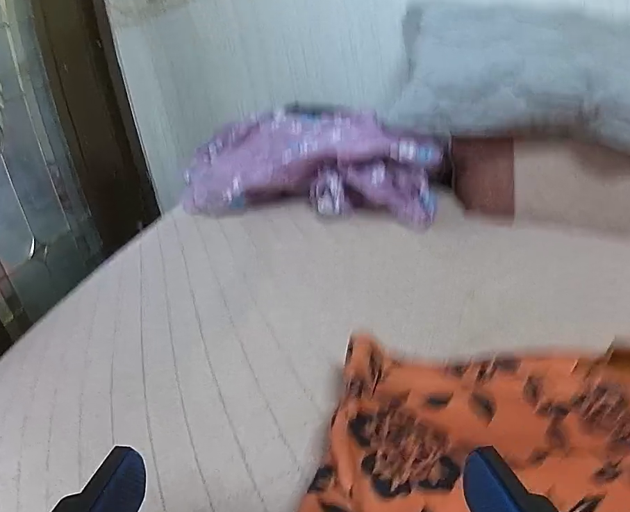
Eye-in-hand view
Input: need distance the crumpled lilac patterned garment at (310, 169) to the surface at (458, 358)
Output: 385 mm
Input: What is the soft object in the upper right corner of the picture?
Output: It looks like a grey pillow or cushion.
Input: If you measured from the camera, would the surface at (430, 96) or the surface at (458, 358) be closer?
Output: the surface at (458, 358)
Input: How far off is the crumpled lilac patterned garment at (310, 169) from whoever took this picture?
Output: 640 mm
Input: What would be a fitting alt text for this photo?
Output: A robot gripper's view of patterned fabrics lying on a pale, lined bed-like surface.
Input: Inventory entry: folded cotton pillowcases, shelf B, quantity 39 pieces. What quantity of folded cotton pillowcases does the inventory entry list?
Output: The entry lists 39 pieces.
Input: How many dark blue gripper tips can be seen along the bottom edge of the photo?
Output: Two gripper tips.
